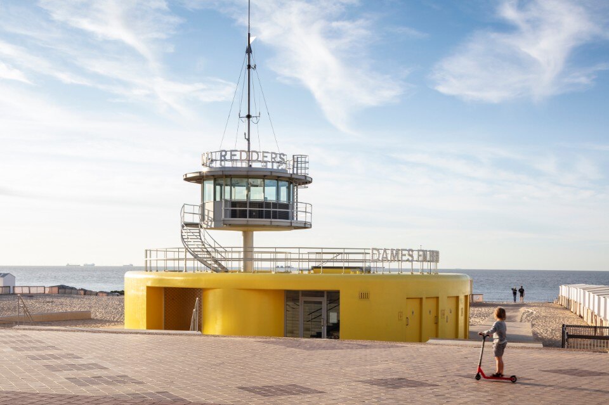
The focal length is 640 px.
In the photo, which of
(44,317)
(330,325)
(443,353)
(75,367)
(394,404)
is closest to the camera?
(394,404)

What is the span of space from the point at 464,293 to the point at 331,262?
6220mm

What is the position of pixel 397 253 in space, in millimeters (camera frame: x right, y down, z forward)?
(3551, 1964, 24406)

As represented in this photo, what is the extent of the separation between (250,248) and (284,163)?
3935 millimetres

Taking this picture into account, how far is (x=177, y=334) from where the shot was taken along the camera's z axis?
61.4 feet

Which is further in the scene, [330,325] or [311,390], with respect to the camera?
[330,325]

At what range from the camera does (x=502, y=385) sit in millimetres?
11062

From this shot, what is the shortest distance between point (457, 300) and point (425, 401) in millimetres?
17148

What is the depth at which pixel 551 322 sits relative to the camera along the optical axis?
4072 cm

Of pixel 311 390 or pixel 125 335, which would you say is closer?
pixel 311 390

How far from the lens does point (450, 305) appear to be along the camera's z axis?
2591cm

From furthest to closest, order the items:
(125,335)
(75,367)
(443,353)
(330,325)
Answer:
(330,325)
(125,335)
(443,353)
(75,367)

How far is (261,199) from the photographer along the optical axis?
1043 inches

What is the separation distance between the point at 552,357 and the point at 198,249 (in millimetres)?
15329

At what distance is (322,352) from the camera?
1498 cm

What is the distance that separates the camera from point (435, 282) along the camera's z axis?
2412 cm

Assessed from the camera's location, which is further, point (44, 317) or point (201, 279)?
point (44, 317)

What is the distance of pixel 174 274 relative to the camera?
24.4 m

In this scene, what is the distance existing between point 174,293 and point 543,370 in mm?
17468

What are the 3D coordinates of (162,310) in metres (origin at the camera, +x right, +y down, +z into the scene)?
(-5.80, 4.40, 26.03)

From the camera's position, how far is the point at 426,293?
2375cm

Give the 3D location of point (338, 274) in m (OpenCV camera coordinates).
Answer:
(1.20, 2.56, 22.58)

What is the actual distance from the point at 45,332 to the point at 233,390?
11100mm
